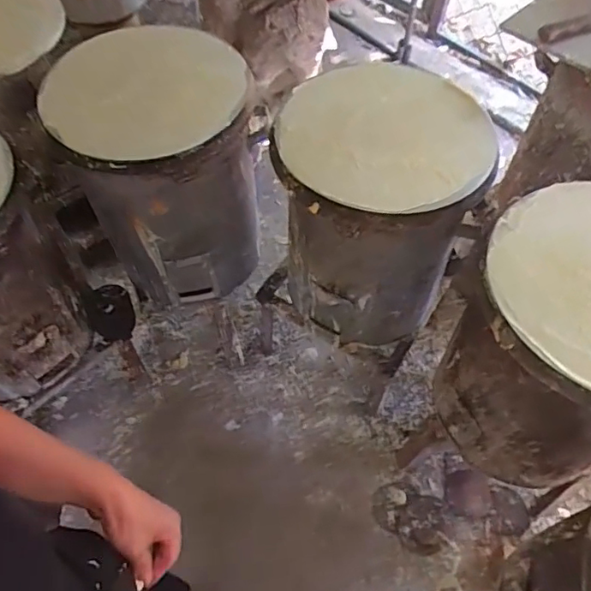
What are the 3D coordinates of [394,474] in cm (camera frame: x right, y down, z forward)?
(26.3, 47.8, 145.9)

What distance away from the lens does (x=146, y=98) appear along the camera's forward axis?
3.991ft

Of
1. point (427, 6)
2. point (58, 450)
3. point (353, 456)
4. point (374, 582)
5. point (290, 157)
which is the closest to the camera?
point (58, 450)

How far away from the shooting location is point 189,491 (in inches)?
58.06

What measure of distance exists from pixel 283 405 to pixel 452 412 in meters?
0.596

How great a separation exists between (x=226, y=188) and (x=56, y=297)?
0.454 metres

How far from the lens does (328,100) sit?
101.5 cm

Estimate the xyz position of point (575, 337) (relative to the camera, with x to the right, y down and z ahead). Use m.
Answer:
(0.390, 0.058, 0.765)

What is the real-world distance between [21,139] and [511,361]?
1.225m

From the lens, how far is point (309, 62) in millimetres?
2064

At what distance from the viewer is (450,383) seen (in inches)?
42.99

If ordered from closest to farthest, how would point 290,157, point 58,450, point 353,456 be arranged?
point 58,450, point 290,157, point 353,456

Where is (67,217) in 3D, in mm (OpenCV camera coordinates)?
(-672, -231, 1615)

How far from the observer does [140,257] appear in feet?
4.272

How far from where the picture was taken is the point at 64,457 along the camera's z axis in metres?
0.508

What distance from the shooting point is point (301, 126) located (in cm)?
100.3

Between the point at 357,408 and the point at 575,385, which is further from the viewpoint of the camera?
the point at 357,408

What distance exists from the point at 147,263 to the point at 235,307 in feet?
1.678

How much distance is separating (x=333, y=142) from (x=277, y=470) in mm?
917

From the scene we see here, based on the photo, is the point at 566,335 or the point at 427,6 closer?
the point at 566,335

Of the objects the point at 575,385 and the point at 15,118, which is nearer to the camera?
the point at 575,385

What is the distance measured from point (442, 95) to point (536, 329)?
1.487 ft

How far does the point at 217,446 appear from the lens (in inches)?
60.59
